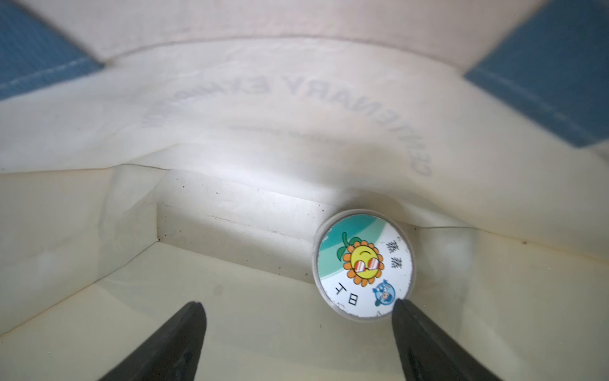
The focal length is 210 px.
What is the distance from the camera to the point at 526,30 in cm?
4.8

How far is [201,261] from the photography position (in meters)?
0.268

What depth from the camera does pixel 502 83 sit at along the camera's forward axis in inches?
2.27

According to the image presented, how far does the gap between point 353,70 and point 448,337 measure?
8.6 cm

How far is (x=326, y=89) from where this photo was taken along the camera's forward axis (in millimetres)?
78

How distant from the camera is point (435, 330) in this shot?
7.2 cm

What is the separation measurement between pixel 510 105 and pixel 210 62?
0.307 ft

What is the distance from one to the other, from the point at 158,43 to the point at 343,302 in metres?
0.182

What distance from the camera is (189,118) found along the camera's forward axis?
11.3cm

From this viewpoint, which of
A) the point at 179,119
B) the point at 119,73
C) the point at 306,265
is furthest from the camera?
the point at 306,265

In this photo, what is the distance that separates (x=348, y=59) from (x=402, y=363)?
11.3 cm

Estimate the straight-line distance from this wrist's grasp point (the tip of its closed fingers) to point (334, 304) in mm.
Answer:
89

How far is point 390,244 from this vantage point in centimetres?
17.4

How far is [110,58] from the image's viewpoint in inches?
2.69

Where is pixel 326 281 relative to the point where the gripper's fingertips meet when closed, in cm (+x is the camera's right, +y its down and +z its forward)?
(2.2, 1.9, 7.8)

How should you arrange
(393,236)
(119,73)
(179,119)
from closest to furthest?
(119,73), (179,119), (393,236)

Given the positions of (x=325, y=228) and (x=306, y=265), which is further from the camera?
(x=306, y=265)

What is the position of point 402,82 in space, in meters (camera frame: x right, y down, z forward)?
(0.033, -0.032, 0.067)

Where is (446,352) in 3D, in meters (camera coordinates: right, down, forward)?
(0.044, 0.045, 0.063)

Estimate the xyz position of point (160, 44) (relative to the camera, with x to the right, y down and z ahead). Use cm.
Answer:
(-4.2, -4.1, 6.5)

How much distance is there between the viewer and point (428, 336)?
0.071 metres

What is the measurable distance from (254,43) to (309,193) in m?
0.177

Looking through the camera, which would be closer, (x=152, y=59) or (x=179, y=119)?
(x=152, y=59)

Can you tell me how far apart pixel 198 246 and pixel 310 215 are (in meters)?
0.147

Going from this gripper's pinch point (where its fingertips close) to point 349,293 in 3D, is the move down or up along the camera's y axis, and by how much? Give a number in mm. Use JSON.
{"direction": "down", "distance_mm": 27}

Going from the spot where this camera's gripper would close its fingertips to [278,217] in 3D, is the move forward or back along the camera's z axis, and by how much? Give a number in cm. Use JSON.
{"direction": "forward", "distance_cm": 17.1}
